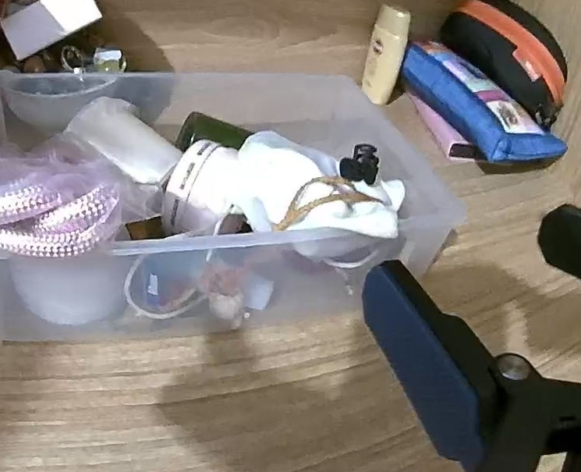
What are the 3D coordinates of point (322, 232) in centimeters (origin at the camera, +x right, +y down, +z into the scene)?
(1.4, -0.1, 21.4)

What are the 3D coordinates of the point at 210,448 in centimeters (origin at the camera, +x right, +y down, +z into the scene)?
(-3.0, 10.0, 20.5)

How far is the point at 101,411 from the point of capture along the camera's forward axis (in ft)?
0.667

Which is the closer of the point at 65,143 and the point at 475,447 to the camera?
the point at 475,447

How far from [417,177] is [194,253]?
149mm

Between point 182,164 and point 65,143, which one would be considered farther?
point 182,164

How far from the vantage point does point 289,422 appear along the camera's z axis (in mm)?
224

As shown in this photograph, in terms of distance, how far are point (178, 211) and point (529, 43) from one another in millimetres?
360

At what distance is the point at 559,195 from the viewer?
435mm

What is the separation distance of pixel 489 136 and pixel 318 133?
5.94 inches

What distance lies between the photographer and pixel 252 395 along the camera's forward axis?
231 mm

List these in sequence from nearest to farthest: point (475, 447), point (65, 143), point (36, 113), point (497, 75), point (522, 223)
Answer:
1. point (475, 447)
2. point (65, 143)
3. point (36, 113)
4. point (522, 223)
5. point (497, 75)

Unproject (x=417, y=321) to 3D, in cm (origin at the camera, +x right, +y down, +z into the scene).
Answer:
(2.7, 1.8, 9.6)

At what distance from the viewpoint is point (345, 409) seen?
0.236m

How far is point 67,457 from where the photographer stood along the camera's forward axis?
7.13 inches

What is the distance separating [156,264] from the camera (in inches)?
7.67

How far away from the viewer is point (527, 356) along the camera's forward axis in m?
0.281

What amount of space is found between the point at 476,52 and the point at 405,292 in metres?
0.414

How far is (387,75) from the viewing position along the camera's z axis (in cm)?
46.5

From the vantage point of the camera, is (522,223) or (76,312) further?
(522,223)

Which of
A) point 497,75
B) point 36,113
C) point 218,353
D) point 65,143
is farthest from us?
point 497,75

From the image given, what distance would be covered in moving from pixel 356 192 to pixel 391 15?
0.276 m

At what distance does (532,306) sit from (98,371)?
28.3 cm
